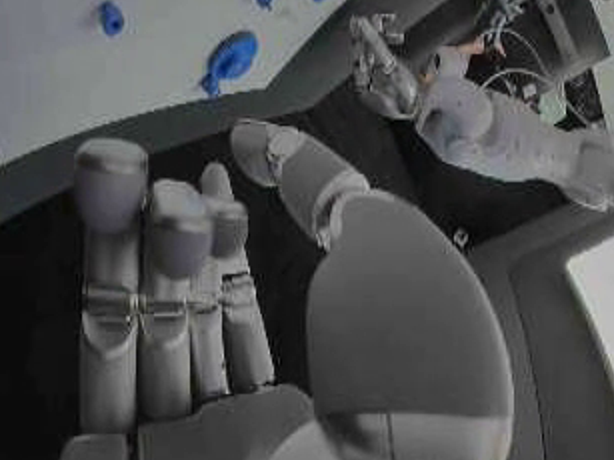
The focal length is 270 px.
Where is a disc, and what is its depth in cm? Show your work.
Pixel: (227, 61)
Opposite edges: (203, 88), (255, 36)
Size in the image = sqrt((255 - 203)^2 + (88 - 36)^2) = 74 px
Real size: about 7.4 cm
Depth = focal length * real size / size in the image = 270 * 7.4 / 74 = 27.0 cm
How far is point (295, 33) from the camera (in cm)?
31.2
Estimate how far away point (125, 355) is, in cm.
7.5
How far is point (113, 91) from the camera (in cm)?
19.7
